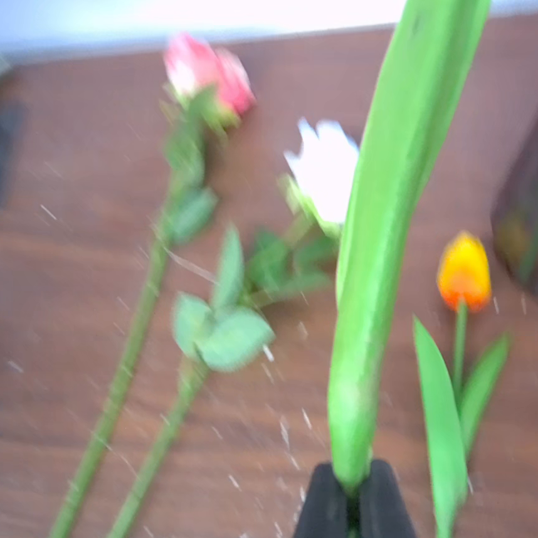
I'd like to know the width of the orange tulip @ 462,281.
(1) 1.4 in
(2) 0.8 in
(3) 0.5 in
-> 1
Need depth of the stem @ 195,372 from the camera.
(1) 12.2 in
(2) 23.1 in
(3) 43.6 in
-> 1
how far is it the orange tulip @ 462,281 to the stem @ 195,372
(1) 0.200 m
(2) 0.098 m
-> 1
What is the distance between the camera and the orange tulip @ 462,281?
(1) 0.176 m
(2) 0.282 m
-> 2
